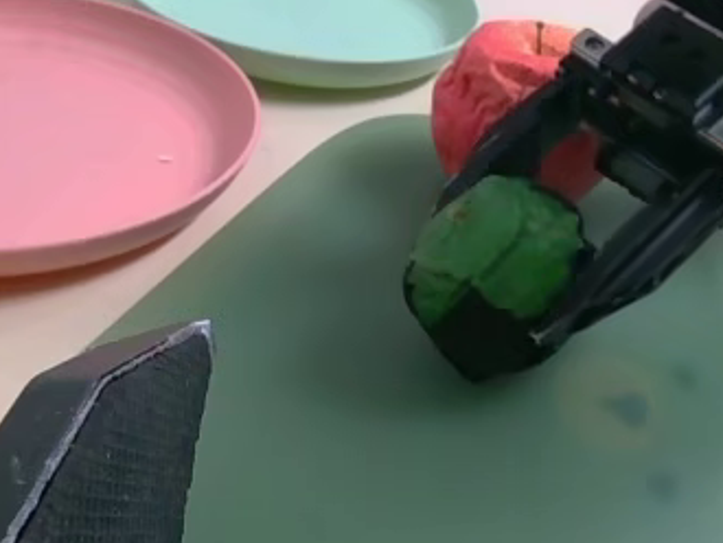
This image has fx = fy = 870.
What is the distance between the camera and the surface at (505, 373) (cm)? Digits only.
25.7
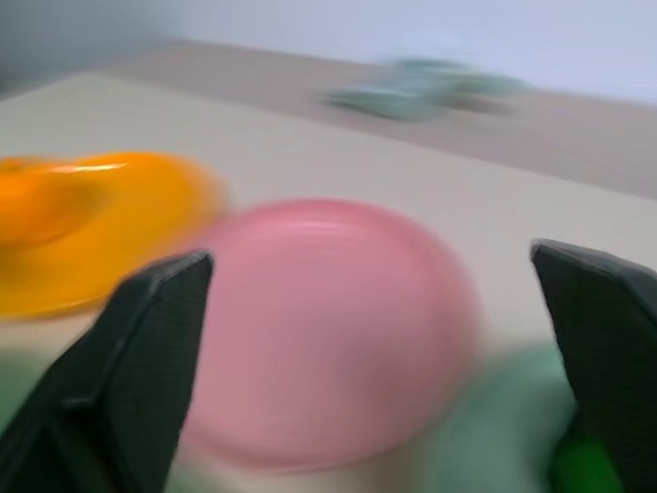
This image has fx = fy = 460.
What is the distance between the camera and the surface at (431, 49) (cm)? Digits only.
55.4
